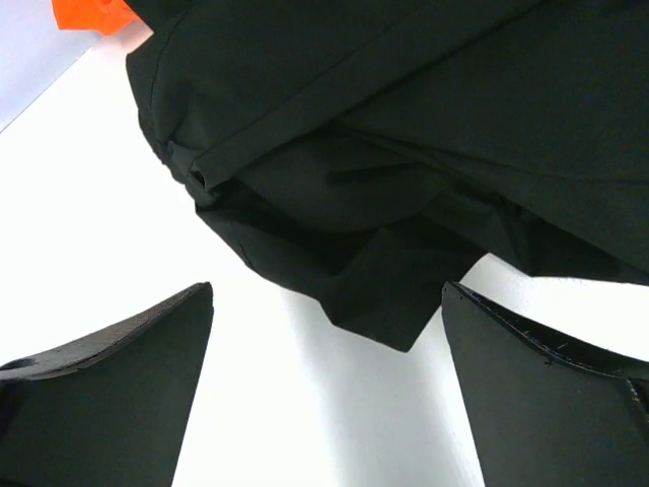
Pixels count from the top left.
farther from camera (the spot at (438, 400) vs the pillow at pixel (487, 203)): Not in frame.
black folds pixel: (406, 122)
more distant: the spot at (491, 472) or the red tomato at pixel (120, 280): Can't see any red tomato.
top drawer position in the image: No top drawer visible.
